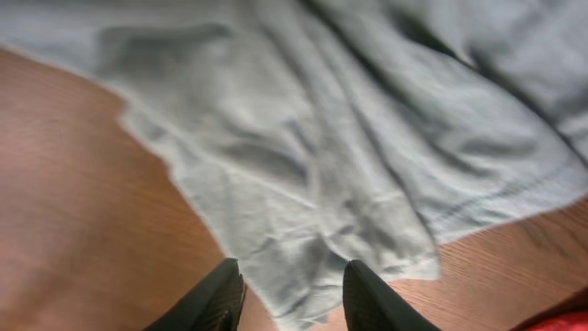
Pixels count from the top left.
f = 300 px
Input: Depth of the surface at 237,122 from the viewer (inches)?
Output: Approximately 6.1 inches.
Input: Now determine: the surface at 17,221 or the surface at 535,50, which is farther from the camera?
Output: My answer is the surface at 17,221.
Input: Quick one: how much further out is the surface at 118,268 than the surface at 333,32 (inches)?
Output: 3.3 inches.
